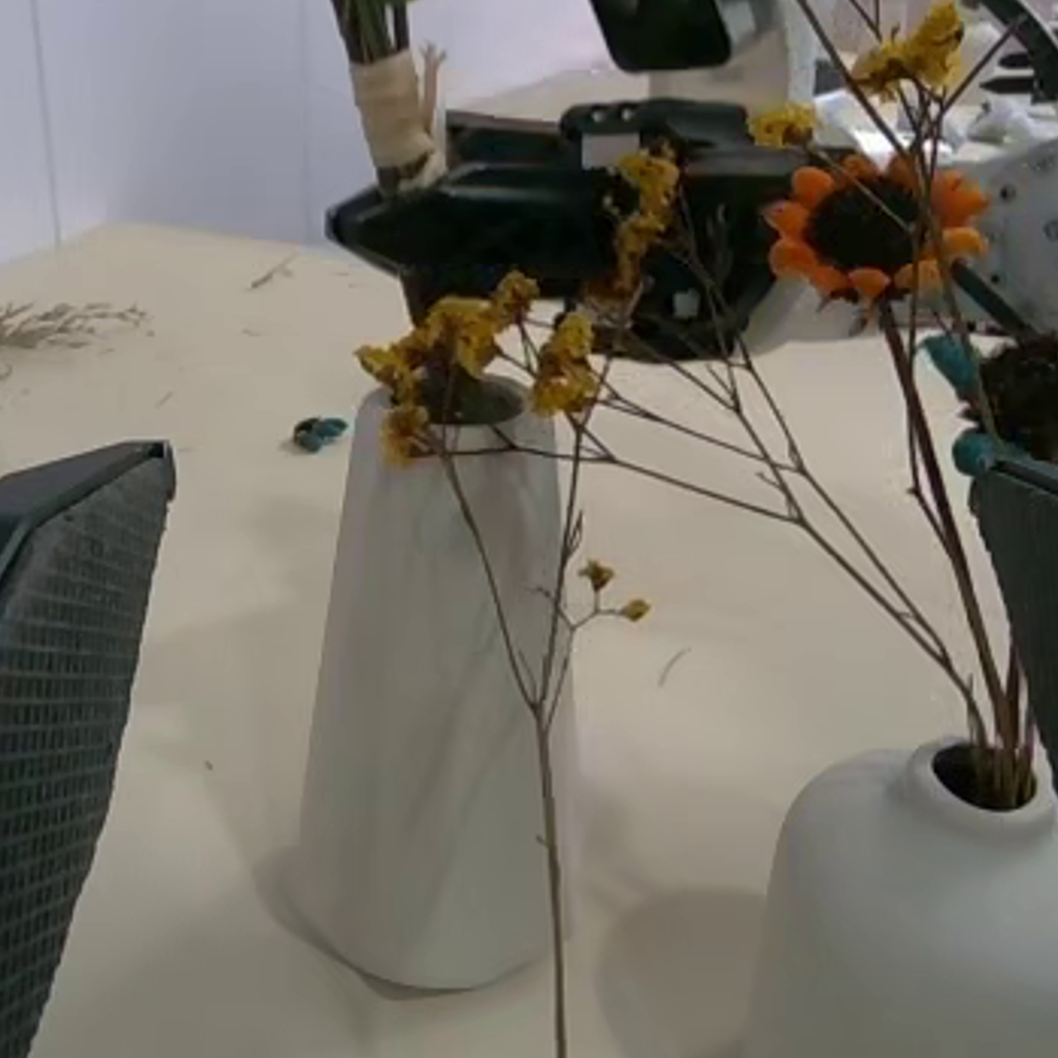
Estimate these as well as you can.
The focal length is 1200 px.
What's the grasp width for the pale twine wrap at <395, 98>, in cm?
Around 1.6 cm.
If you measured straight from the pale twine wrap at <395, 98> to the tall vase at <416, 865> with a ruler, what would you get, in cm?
Around 17.3 cm.
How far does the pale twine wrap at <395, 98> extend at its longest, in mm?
Around 26 mm.
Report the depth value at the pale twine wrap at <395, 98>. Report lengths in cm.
Around 24.3 cm.
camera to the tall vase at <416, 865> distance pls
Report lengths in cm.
Around 27.8 cm.
